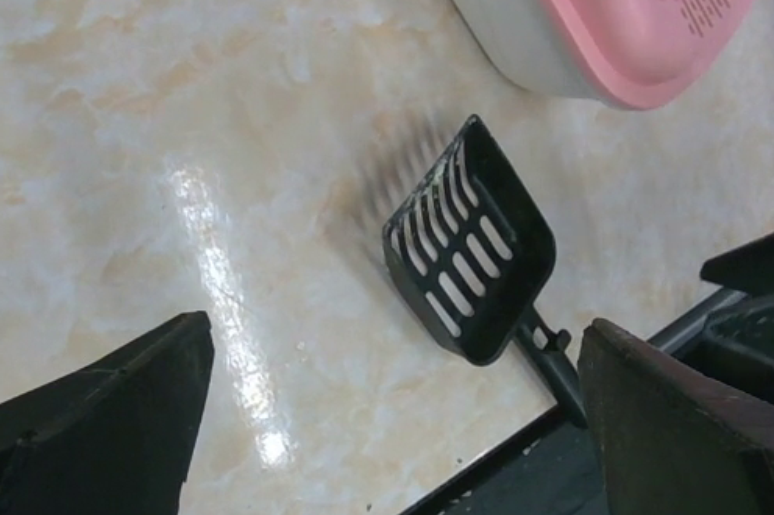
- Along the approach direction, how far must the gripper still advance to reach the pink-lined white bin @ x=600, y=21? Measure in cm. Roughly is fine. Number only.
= 22
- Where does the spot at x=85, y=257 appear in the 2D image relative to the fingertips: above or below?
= above
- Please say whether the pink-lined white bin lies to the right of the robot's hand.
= yes
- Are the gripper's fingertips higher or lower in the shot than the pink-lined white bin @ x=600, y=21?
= lower
